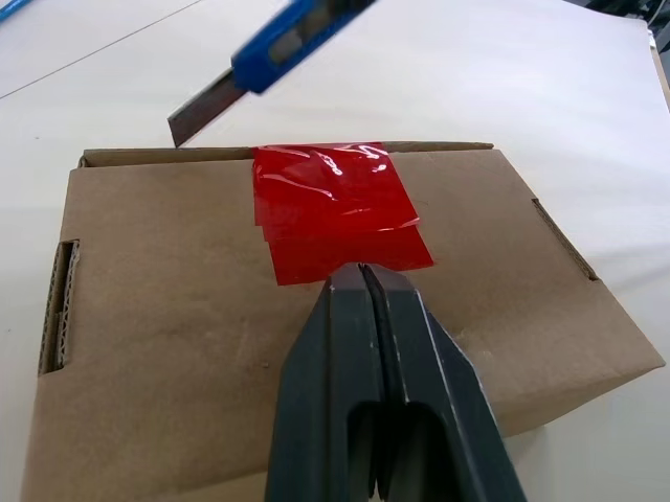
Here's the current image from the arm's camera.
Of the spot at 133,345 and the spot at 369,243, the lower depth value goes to the spot at 133,345.
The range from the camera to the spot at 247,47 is 11.4 centimetres.
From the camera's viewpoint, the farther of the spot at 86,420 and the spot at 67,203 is the spot at 67,203.
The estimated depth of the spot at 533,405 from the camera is 9.7 centimetres.
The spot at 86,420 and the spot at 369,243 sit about 7.8 centimetres from each other.
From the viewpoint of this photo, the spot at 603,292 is 12.1 centimetres away.
